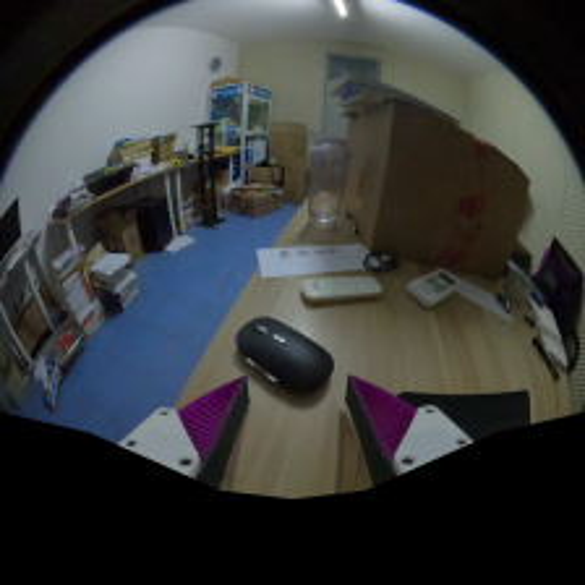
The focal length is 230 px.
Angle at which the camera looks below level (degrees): 39°
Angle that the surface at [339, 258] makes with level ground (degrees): 0°
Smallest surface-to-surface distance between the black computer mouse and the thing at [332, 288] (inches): 3 in
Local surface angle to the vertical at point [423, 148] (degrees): 1°
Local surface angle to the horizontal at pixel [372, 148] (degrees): 89°
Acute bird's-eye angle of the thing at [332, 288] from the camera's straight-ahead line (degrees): 78°
